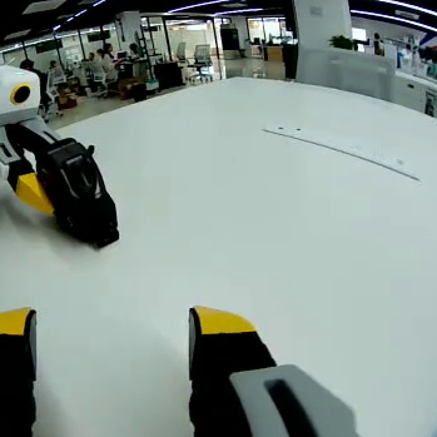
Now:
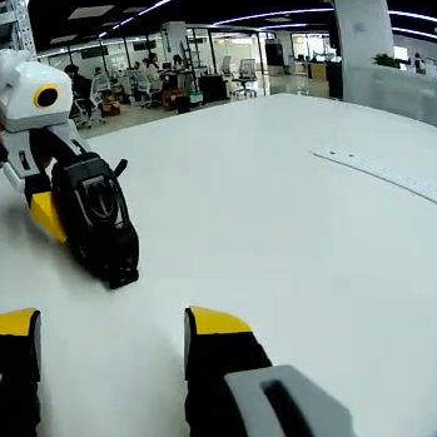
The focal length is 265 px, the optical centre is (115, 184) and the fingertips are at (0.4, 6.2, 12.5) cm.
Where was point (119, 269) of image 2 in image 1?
[103, 233]
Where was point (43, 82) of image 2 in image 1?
[17, 81]
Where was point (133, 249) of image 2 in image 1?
[112, 214]
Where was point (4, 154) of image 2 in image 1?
out of view
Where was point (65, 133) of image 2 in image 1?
[36, 126]
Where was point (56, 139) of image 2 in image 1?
[30, 132]
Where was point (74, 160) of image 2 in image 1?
[54, 146]
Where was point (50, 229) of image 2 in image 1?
[37, 206]
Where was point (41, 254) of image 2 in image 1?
[30, 235]
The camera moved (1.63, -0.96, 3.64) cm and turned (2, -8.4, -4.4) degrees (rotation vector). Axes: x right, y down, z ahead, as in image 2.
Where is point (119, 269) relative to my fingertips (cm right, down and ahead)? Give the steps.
Match in image 1: (103, 233)
Lens distortion: small
Without the rotation = (103, 233) rotated by (-2, 8.4, 4.4) degrees = (138, 243)
Disparity in y = 243 − 269 = -26 px
Pixels from centre = 243 − 184 = 59 px
Depth = (focal length × move down − pixels from centre × move ahead) ÷ disparity = (265 × (-0.96) − 59 × 3.64) ÷ (-26) = (-254.4 − 214.76) ÷ (-26) = -469.16 ÷ (-26) = 18.0 cm
Right of the camera ≈ 0.3 cm
Down from the camera ≈ 6.0 cm
From the fingertips = (right, down, depth) − fingertips = (0.3, 6.0, 18.0) − (0.4, 6.2, 12.5) = (-0.1, -0.2, 5.5) cm
Would the fingertips close on that exact spot? no
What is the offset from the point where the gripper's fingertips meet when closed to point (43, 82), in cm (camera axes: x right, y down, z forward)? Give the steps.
Match in image 1: (17, 81)
Lens distortion: too large to triangulate
Depth ≈ 23.7 cm
Right of the camera ≈ -7.0 cm
Down from the camera ≈ -10.0 cm
From the fingertips = (right, down, depth) − fingertips = (-7.0, -10.0, 23.7) − (0.4, 6.2, 12.5) = (-7.4, -16.2, 11.2) cm
Would the fingertips close on that exact spot? no
